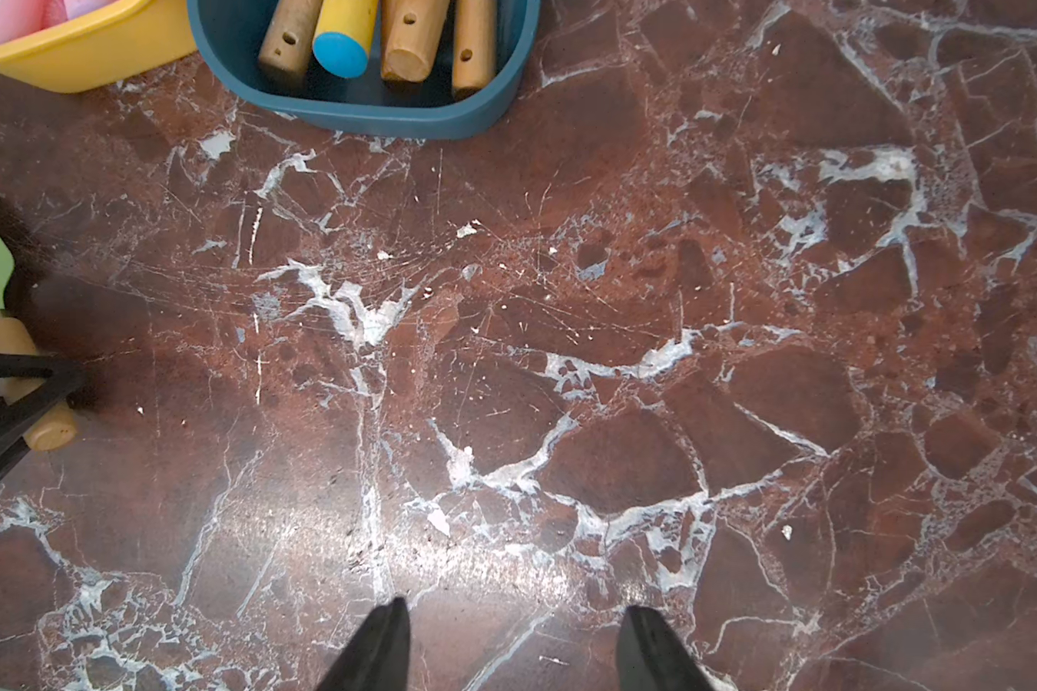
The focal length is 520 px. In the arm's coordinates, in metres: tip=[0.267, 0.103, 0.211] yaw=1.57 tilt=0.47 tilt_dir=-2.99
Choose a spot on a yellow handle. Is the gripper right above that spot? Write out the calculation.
Yellow handle: pixel (2, 336)
Spot straight below the gripper: (542, 423)
Gap right in the picture ≈ -0.314 m
Gap up in the picture ≈ 0.046 m
Picture right, in the arm's axes = (cos(yaw), sin(yaw)) = (cos(1.57), sin(1.57)) = (0.001, 1.000)
Picture up, in the arm's axes = (-sin(yaw), cos(yaw)) = (-1.000, 0.001)
Move = gap right * picture right + gap up * picture up = -0.314 * (0.001, 1.000) + 0.046 * (-1.000, 0.001) = (-0.046, -0.314) m
New position = tip + move = (0.267, 0.103) + (-0.046, -0.314) = (0.221, -0.211) m
Distance to move = sqrt((-0.046)^2 + (-0.314)^2) = 0.317 m
Lined up (within 0.02 m)? 0.317 >= 0.02, so no
